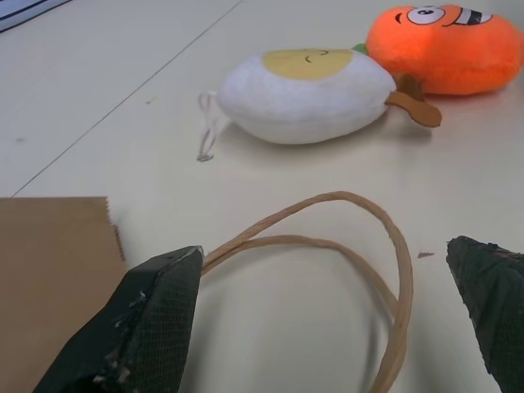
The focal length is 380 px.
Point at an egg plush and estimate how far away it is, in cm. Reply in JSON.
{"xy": [296, 95], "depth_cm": 18.4}
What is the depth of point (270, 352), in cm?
13.5
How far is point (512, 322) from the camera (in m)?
0.074
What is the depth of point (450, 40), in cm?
20.4
